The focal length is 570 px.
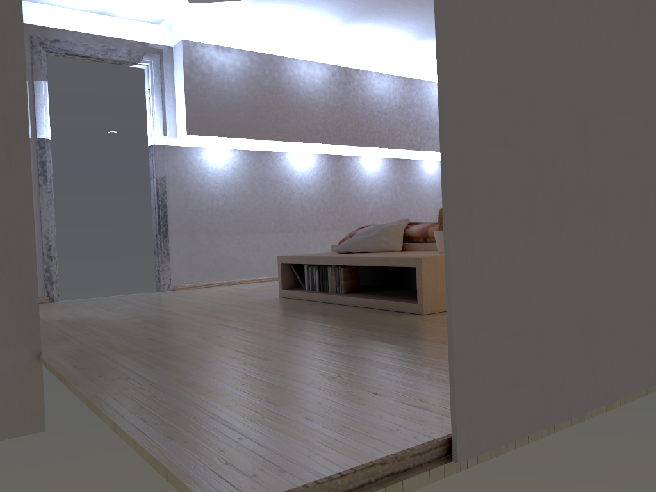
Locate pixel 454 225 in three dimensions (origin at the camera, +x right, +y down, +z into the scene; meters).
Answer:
(0.24, -0.04, 1.08)

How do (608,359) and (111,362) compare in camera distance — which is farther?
(111,362)

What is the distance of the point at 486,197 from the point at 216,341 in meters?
1.66

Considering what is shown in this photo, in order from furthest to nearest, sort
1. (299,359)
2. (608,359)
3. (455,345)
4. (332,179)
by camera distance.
1. (332,179)
2. (299,359)
3. (608,359)
4. (455,345)

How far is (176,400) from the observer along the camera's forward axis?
1.60m

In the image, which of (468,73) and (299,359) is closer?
(468,73)

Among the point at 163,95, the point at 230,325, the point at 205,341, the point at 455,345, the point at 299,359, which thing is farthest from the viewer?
the point at 163,95

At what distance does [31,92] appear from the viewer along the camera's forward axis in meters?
4.48

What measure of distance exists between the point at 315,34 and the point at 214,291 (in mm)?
2657

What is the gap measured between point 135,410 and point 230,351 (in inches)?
29.8

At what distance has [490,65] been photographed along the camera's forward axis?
114 centimetres

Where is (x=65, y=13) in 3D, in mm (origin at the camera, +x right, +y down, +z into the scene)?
(-2139, -1894, 4622)

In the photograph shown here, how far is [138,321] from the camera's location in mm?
3231

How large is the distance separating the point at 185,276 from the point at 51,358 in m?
2.91

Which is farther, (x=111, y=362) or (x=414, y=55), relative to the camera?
(x=414, y=55)

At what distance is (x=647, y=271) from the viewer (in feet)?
4.95

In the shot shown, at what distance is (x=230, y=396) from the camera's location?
162cm

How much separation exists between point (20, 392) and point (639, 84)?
2.47 metres

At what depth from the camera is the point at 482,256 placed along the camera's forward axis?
3.69ft

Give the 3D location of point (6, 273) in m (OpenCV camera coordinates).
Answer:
(-1.31, 0.11, 2.32)

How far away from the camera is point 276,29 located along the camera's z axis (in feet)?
17.4

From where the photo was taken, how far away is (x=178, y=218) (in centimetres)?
516

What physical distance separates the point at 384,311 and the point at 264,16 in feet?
10.1
